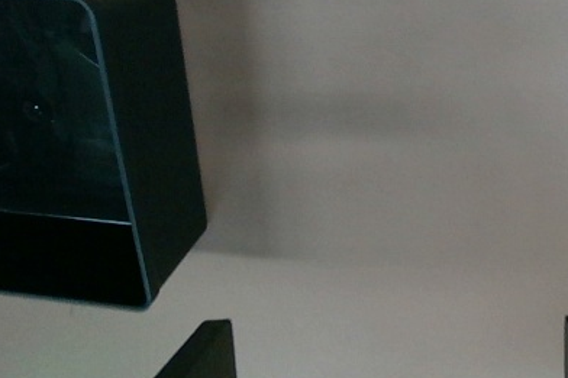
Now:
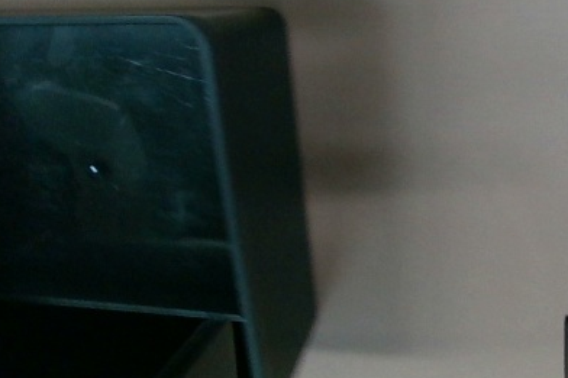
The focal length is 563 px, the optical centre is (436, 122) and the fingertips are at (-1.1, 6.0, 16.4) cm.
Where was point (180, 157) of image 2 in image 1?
[99, 98]
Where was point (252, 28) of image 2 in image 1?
[138, 5]
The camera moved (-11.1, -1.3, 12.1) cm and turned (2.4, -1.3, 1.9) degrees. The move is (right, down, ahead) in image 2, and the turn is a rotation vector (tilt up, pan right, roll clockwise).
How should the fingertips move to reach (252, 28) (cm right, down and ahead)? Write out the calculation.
Match in image 1: (138, 5)
Lens distortion: small
Corrected for the turn = (138, 5) rotated by (-2.4, 1.3, -1.9) degrees = (153, 40)
Shift in x = 153 − 252 = -99 px
Pixels from centre = 153 − 436 = -283 px
Depth = (focal length × move right − pixels from centre × move ahead) ÷ shift = (563 × (-11.1) − (-283) × 12.1) ÷ (-99) = (-6249.3 − (-3424.3)) ÷ (-99) = -2825 ÷ (-99) = 28.5 cm
Right of the camera = (x − centre x) × depth ÷ focal length = (252 − 436) × 28.5 ÷ 563 = -9.3 cm
Down from the camera = (y − centre y) × depth ÷ focal length = (28 − 122) × 28.5 ÷ 563 = -4.8 cm
From the fingertips = (right, down, depth) − fingertips = (-9.3, -4.8, 28.5) − (-1.1, 6.0, 16.4) = (-8.2, -10.8, 12.1) cm
If I closed now, would that point be between the fingertips? no
